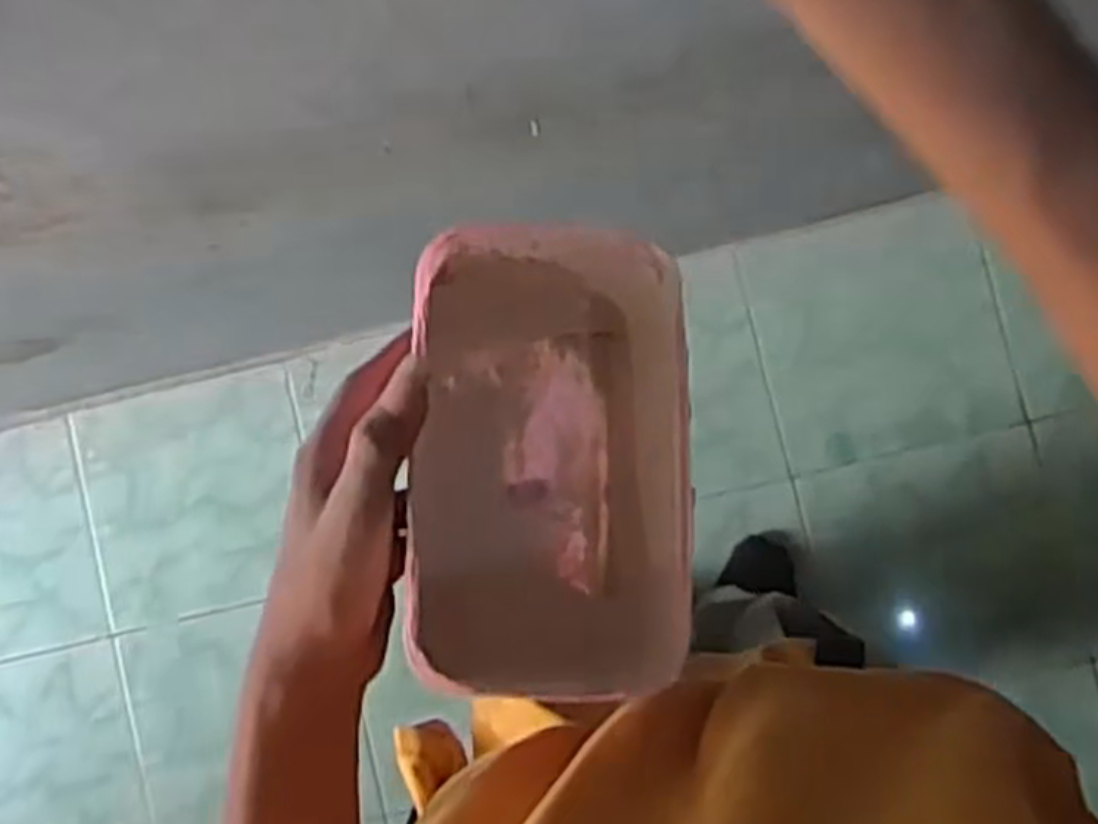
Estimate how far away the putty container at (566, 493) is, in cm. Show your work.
Edges: (562, 226), (553, 699)
Actual span ~ 19.9 cm
Span in pixels = sqrt((562 - 553)**2 + (699 - 226)**2) = 473 px
Focal length ~ 1150 px
Distance from the camera = focal length * actual span / span in pixels = 1150 * 19.9 / 473 = 48.4 cm
